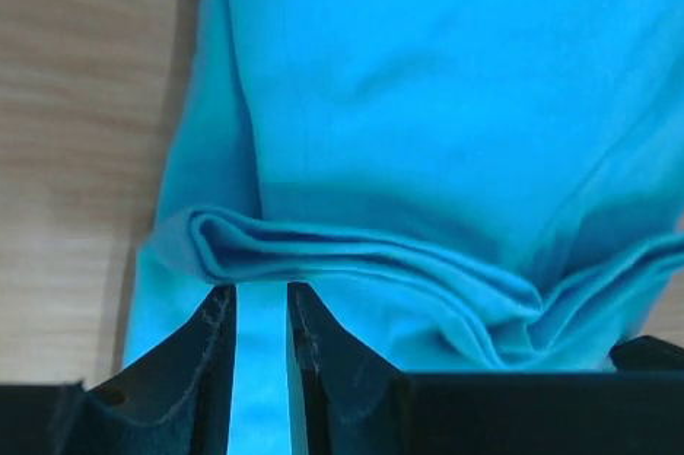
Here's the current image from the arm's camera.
lateral delta fingertips to the turquoise cloth at (465, 99)
A rough figure will do.
Answer: 6 centimetres to the right, approximately.
What's the forward offset of the turquoise cloth at (465, 99) from the fingertips along the tool axis? A rough figure will do.
Answer: 5 centimetres.
